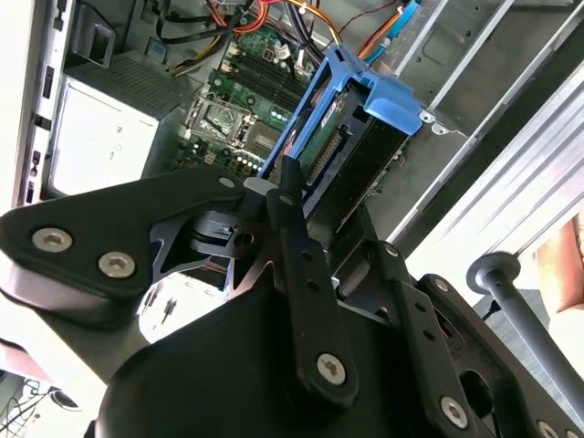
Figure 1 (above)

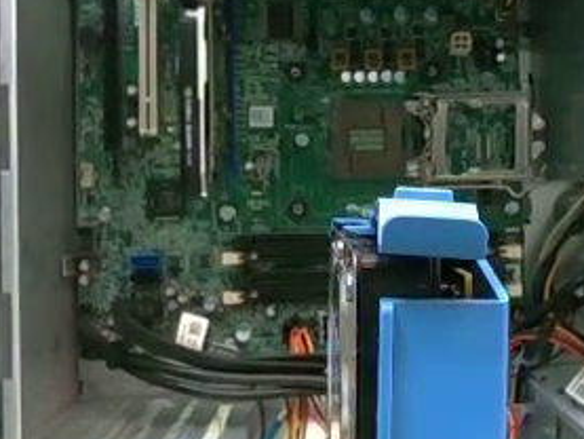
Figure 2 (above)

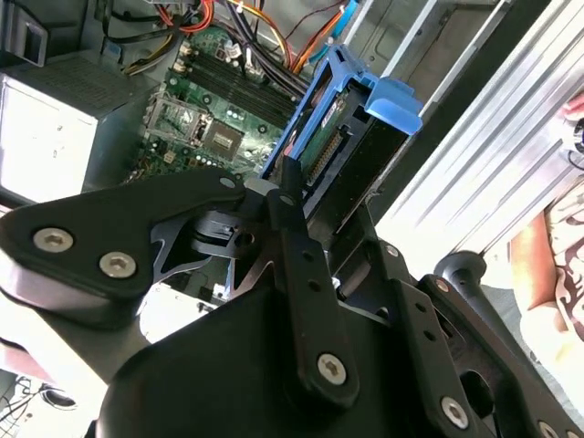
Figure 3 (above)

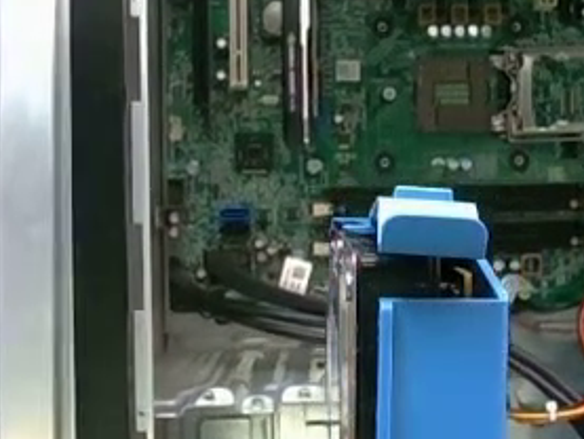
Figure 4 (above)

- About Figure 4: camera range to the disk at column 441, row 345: 12.5 cm
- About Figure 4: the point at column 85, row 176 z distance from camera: 30.4 cm
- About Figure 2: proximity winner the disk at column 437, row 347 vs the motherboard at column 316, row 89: The disk
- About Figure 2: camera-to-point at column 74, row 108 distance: 46.5 cm
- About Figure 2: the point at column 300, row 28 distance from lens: 45.7 cm
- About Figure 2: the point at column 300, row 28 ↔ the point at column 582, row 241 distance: 19.8 cm
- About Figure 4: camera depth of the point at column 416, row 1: 45.4 cm
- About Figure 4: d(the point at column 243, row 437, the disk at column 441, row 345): 36.8 cm
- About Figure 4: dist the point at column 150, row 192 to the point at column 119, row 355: 6.5 cm
